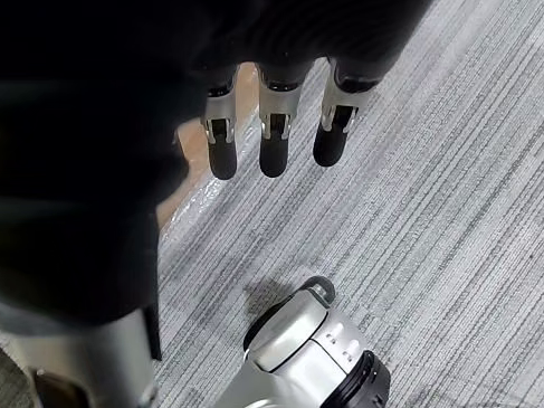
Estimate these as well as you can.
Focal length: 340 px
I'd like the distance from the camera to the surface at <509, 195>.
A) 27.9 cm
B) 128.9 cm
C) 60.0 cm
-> C
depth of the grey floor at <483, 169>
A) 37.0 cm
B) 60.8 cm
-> B
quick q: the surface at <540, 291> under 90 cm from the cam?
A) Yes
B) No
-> A
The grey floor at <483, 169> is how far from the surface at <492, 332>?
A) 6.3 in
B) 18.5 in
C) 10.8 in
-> C
